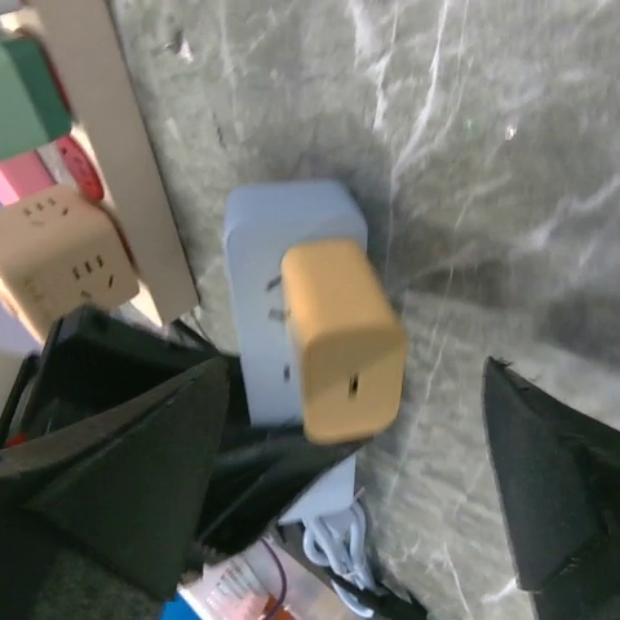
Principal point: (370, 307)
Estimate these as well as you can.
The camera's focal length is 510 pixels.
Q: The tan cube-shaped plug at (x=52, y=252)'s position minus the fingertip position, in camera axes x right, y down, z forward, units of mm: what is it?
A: (-146, -45, 89)
